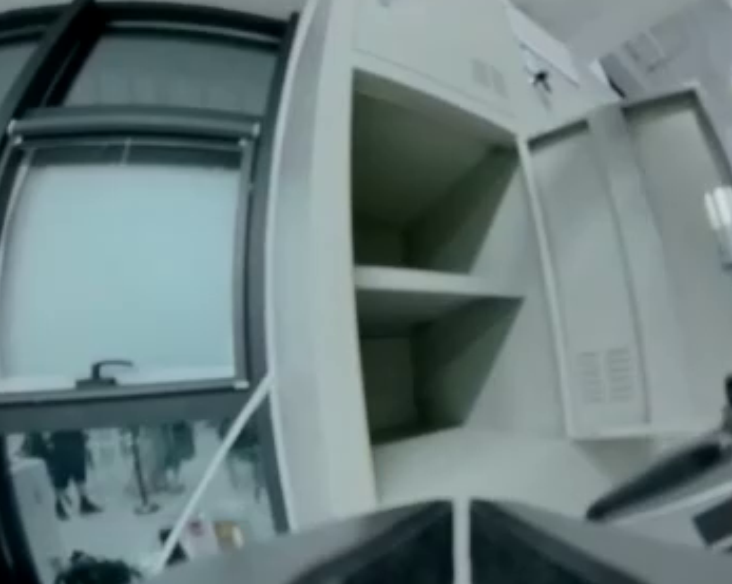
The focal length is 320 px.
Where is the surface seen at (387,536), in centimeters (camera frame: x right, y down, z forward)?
(0.2, 6.4, 7.0)

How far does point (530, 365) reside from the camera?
0.36 m

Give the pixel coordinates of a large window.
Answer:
[123, 289]

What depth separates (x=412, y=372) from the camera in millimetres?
682

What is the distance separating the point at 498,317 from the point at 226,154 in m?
1.04

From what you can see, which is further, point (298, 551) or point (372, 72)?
point (372, 72)

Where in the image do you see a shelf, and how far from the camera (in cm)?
(429, 355), 61.6 cm

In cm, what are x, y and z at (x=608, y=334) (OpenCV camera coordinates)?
(26.4, 4.1, 27.9)

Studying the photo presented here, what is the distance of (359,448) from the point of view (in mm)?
212

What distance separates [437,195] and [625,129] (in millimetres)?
366

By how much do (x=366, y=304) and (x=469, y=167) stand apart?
0.33m

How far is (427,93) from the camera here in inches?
13.70

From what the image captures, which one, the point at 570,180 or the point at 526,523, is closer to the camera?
the point at 526,523

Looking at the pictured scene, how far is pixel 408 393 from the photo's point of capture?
0.67 meters

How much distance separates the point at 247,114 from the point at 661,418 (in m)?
1.31

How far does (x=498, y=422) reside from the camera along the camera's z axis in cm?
41.1

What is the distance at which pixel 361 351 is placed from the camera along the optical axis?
671 mm

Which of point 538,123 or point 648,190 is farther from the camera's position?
point 538,123

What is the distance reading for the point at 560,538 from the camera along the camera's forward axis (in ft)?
0.17
